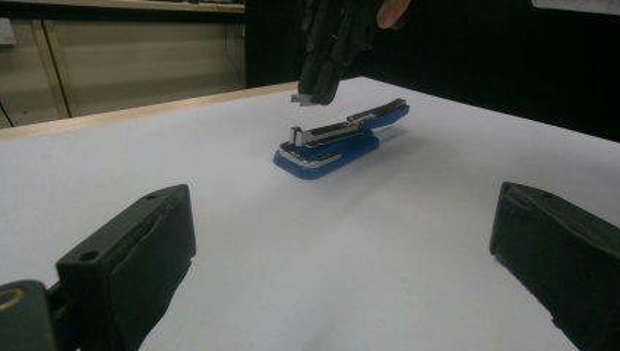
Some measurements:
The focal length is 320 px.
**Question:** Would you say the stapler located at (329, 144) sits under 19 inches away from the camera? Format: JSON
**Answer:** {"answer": true}

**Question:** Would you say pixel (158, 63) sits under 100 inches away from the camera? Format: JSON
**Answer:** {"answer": true}

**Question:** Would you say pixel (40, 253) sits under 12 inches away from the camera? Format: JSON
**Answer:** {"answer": true}

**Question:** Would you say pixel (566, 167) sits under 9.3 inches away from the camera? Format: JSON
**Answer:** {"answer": false}

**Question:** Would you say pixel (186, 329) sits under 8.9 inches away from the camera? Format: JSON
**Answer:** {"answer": true}

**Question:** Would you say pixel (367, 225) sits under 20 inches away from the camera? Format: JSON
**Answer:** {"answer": true}

